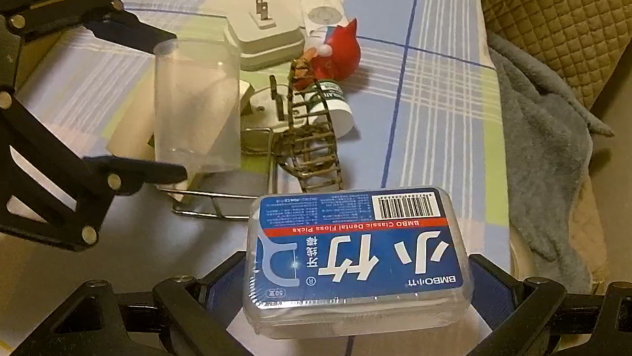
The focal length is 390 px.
**If someone dragged the blue dental floss pick box seen at (344, 262) to the white remote, would that drag bring the object closer to the camera or farther from it?**
Farther

**In the image, should the white remote move up or down to reach the blue dental floss pick box seen at (344, 262)?**
Down

